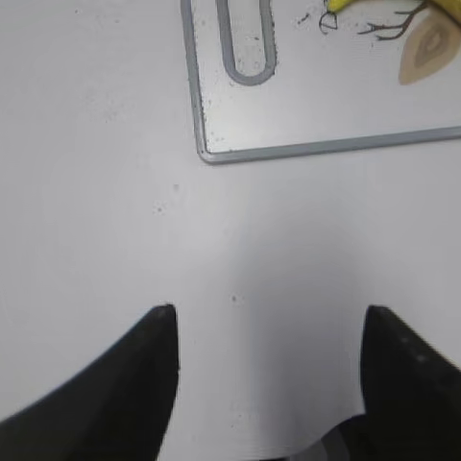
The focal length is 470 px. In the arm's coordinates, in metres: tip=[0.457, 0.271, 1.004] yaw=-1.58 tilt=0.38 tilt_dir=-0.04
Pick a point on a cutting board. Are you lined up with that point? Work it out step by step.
Cutting board: pixel (336, 145)
Where the gripper would land: (262, 266)
Error right in the image ≈ 0.055 m
Error up in the image ≈ 0.093 m
Image right, in the arm's axes = (cos(yaw), sin(yaw)) = (cos(-1.58), sin(-1.58)) = (-0.009, -1.000)
Image up, in the arm's axes = (-sin(yaw), cos(yaw)) = (1.000, -0.009)
Move = error right × image right + error up × image up = 0.055 × (-0.009, -1.000) + 0.093 × (1.000, -0.009) = (0.093, -0.056) m
New position = tip + move = (0.457, 0.271) + (0.093, -0.056) = (0.550, 0.215) m
Distance to move = √(0.093² + (-0.056)²) = 0.109 m
Lined up (within 0.02 m)? 0.109 ≥ 0.02, so no
